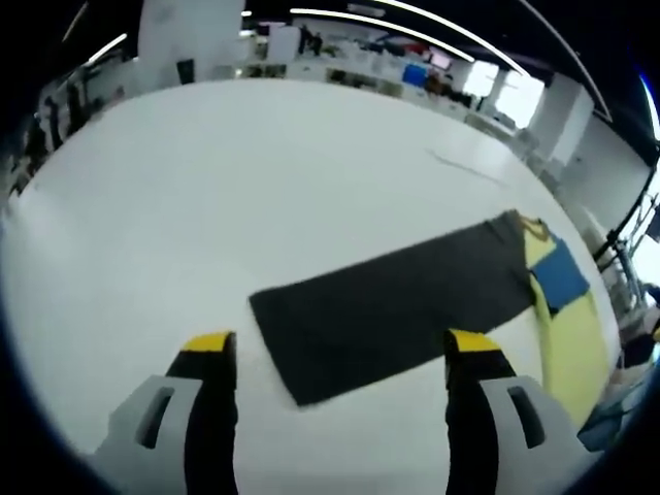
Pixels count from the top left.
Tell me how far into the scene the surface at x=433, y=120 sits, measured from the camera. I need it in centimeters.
~67 centimeters.
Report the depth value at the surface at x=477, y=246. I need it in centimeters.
~24 centimeters.
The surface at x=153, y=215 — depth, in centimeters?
~17 centimeters.
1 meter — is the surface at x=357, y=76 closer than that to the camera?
No.
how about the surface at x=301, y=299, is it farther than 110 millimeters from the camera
Yes.
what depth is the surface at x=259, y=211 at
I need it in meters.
~0.21 meters.
